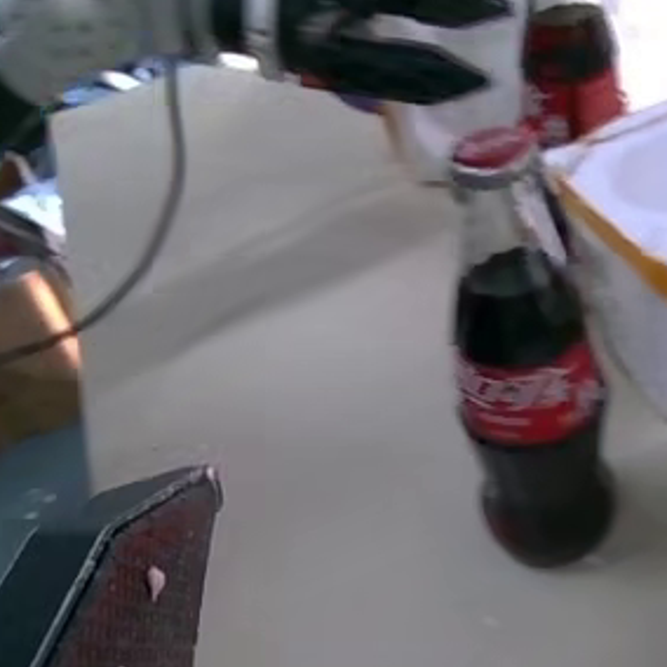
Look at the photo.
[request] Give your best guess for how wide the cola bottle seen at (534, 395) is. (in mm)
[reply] 44
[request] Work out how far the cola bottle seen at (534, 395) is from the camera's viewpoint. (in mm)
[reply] 310
